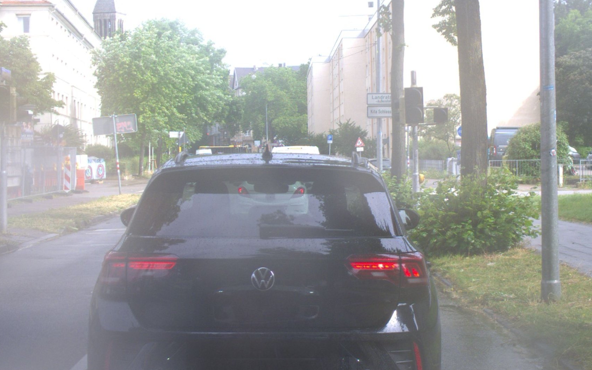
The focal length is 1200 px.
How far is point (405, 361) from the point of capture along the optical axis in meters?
5.53

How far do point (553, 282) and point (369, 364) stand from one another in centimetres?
861

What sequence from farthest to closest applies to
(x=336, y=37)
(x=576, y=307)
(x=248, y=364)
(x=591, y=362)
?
(x=336, y=37)
(x=576, y=307)
(x=591, y=362)
(x=248, y=364)

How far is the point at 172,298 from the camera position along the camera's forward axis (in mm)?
5540

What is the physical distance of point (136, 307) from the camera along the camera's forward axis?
5.50m

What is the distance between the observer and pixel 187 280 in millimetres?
5445

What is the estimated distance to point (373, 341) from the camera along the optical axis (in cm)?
547

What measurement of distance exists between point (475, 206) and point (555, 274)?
304cm

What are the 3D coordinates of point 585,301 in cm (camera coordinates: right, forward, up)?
(294, 1215, -117)

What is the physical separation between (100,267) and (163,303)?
33 cm

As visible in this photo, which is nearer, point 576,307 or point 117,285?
point 117,285

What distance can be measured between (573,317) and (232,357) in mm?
6337

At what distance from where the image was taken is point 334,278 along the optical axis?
17.9 feet

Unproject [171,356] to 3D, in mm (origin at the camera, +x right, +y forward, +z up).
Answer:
(-570, 5508, -783)

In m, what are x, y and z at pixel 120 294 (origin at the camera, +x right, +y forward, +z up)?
(-0.81, 5.55, -0.50)

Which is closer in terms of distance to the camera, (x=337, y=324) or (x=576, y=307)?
(x=337, y=324)

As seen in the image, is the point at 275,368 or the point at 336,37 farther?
the point at 336,37

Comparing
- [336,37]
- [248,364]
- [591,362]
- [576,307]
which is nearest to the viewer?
[248,364]

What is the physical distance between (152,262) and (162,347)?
38 centimetres

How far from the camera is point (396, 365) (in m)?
5.50

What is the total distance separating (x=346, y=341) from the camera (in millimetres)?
5500

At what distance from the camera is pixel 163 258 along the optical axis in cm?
546

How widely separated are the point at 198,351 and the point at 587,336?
5.24 metres
